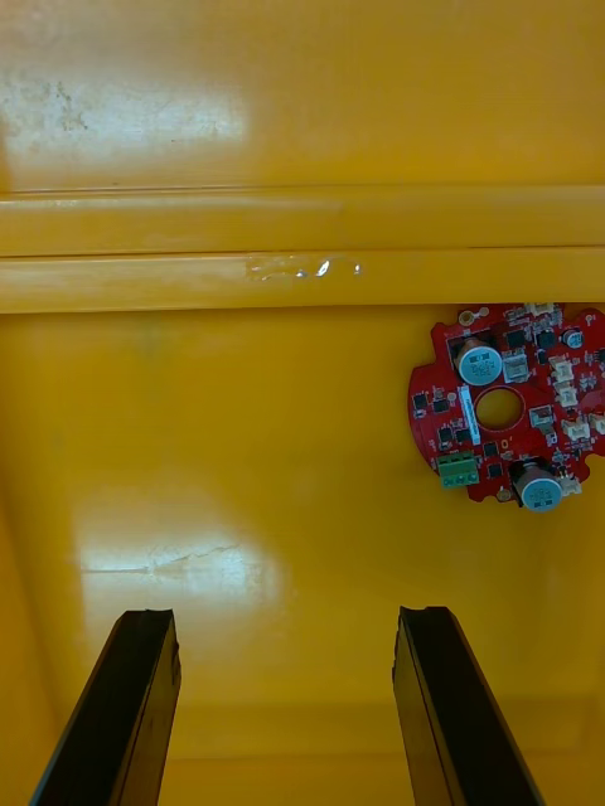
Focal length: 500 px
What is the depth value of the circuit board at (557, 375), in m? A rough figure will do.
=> Roughly 0.19 m
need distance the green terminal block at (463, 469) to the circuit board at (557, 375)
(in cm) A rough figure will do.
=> Roughly 5 cm
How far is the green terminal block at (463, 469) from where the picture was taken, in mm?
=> Roughly 212 mm
